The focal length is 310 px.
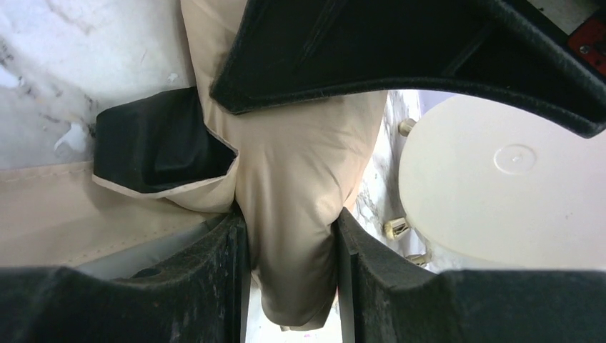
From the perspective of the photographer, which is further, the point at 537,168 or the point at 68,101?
the point at 537,168

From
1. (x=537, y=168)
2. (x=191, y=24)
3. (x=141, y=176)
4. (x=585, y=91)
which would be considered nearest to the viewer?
(x=585, y=91)

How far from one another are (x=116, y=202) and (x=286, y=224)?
59 mm

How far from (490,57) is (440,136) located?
0.31 m

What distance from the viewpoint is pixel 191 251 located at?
0.294 feet

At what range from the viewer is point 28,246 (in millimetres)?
83

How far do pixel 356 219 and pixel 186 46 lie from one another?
0.21 m

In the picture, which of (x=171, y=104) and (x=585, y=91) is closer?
(x=585, y=91)

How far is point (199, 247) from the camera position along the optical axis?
0.09 m

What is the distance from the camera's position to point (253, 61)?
0.11 m

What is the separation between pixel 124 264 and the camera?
0.345 ft

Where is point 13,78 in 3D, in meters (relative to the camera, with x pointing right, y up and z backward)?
(-0.077, 0.025, -0.081)

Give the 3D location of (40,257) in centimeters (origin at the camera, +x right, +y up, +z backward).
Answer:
(-7.4, -2.4, -8.5)

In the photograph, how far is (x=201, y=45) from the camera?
0.395 feet

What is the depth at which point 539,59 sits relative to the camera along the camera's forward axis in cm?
7.7

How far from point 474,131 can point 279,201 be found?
0.32 metres

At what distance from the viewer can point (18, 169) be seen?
0.08m

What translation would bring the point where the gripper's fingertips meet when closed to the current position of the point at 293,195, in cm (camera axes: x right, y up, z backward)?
(0.1, 1.0, 3.0)

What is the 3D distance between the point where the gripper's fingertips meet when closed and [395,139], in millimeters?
303

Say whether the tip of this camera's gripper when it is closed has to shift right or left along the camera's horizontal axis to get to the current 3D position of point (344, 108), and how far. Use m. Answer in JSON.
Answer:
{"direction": "right", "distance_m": 0.021}

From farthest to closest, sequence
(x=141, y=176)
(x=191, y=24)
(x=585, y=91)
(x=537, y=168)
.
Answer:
(x=537, y=168), (x=191, y=24), (x=141, y=176), (x=585, y=91)

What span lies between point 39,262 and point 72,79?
0.177 feet

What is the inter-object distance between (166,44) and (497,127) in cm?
35.0

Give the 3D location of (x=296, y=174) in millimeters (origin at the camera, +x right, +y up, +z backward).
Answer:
(-3, -1, -120)

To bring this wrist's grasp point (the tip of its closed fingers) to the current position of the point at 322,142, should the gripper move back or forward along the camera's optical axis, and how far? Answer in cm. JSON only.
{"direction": "back", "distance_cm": 2.7}

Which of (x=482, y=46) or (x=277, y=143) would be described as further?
(x=277, y=143)

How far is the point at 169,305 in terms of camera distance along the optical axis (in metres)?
0.05
